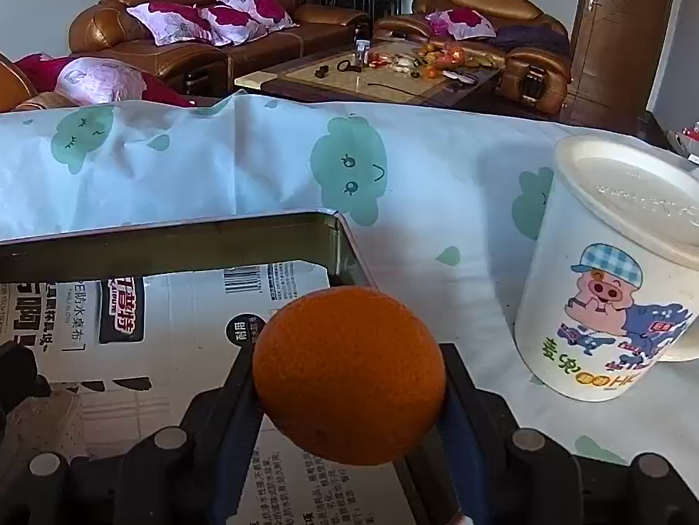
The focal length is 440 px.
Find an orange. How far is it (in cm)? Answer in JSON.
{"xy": [349, 376], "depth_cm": 8.8}
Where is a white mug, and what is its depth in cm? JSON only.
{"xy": [638, 244], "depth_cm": 12.1}
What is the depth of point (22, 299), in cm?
18.0
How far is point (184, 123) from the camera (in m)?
0.252
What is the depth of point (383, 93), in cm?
150.3
